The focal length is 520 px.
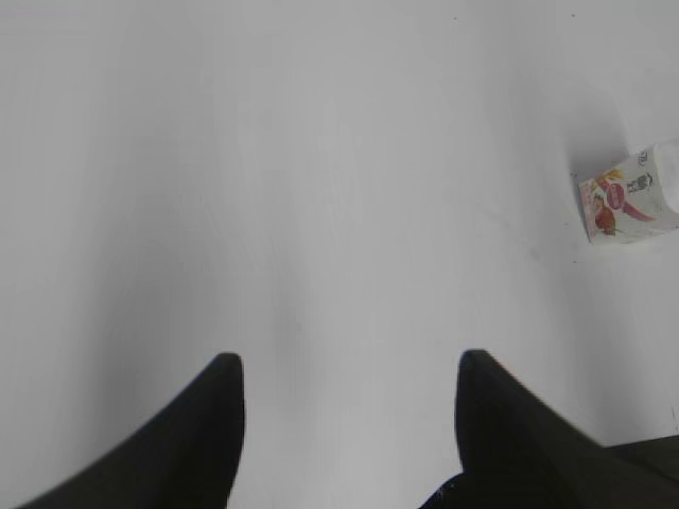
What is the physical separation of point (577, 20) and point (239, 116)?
0.315 m

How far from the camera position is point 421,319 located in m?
0.396

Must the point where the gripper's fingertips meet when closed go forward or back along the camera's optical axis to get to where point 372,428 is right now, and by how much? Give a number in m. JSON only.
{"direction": "forward", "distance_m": 0.253}

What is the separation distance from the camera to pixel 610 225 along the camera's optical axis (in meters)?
0.397

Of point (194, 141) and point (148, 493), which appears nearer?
point (148, 493)

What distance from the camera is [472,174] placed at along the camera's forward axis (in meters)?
0.429

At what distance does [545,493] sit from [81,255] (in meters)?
0.385

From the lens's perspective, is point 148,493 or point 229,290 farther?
point 229,290

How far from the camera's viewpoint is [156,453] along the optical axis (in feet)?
0.261

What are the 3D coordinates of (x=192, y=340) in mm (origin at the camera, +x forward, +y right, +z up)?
(379, -106, -75)

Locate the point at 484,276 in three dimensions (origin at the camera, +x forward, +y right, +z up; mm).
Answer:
(408, 113, -30)

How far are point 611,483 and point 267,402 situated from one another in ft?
1.069

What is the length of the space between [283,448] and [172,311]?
0.126 m

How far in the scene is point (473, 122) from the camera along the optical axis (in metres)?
0.441

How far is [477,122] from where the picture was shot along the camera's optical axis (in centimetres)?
44.1

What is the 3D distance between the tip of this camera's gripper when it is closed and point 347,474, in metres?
0.276

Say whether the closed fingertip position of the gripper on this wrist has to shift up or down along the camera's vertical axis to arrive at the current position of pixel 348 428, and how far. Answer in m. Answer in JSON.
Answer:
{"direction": "down", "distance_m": 0.101}

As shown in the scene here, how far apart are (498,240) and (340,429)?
190mm

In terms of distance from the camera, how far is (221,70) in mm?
436

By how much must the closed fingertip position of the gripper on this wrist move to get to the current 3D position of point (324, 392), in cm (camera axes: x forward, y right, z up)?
(25.7, -1.4, -7.7)

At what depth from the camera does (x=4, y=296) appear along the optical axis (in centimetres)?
37.7

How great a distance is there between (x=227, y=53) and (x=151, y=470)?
0.416m

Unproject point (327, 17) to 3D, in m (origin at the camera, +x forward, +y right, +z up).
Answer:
(0.456, -0.011, 0.191)

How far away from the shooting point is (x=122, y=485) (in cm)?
7.1

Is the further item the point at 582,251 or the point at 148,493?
the point at 582,251
